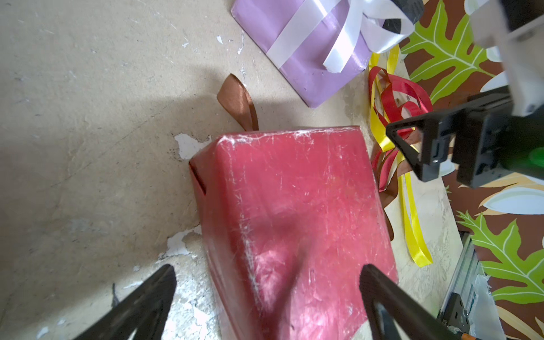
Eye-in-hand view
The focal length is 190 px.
[INFO] the brown ribbon located at column 235, row 101 measured width (cm): 3
